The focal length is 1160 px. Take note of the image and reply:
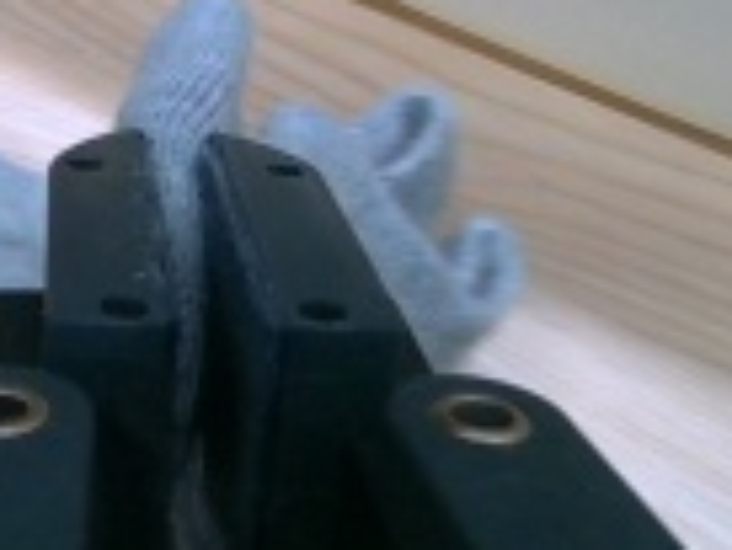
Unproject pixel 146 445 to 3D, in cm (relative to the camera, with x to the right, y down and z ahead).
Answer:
(-1.4, 1.1, 7.6)

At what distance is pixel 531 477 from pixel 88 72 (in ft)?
0.48

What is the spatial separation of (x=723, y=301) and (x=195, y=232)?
0.370 ft

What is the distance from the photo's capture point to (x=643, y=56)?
19.3 cm

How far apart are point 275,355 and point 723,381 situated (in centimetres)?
12.2

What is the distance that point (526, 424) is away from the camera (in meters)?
0.07

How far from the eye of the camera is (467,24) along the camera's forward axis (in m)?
0.20

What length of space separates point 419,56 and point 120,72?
0.05 meters

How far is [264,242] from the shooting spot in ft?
0.28

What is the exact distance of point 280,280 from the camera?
0.265 feet

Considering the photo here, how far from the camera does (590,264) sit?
190mm

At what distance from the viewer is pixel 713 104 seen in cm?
19.5

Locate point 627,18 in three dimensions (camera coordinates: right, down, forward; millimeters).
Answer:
(38, -39, 188)

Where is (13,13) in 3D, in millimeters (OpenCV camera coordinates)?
(-63, -47, 200)

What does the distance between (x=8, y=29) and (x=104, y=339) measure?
0.14 m

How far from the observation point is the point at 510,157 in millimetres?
199

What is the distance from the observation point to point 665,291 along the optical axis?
190mm
